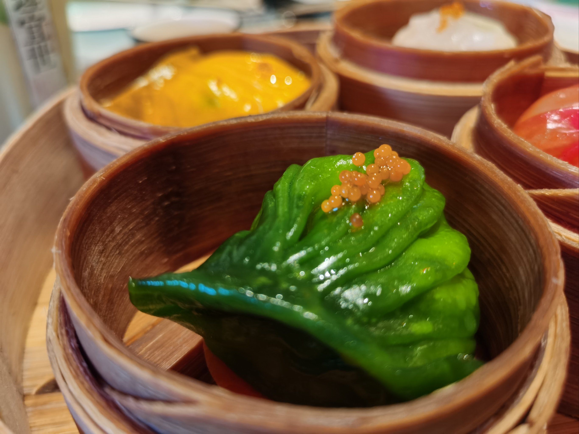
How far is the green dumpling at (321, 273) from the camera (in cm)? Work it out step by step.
Edge pixels: (129, 286), (478, 288)
Actual size ≈ 7.6 cm
Size in pixels = sqrt((478 - 129)^2 + (288 - 286)^2) = 349 px
Focal length ≈ 450 px
Distance from the camera = focal length * actual size / size in pixels = 450 * 7.6 / 349 = 9.8 cm
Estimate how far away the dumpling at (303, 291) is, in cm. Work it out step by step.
Edge pixels: (128, 286), (478, 286)
Actual size ≈ 7.6 cm
Size in pixels = 478 - 128 = 350 px
Distance from the camera = focal length * actual size / size in pixels = 450 * 7.6 / 350 = 9.8 cm
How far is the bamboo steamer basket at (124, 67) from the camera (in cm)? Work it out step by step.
Edge pixels: (68, 131), (324, 65)
Actual size ≈ 10.5 cm
Size in pixels = sqrt((324 - 68)^2 + (131 - 65)^2) = 264 px
Distance from the camera = focal length * actual size / size in pixels = 450 * 10.5 / 264 = 17.9 cm
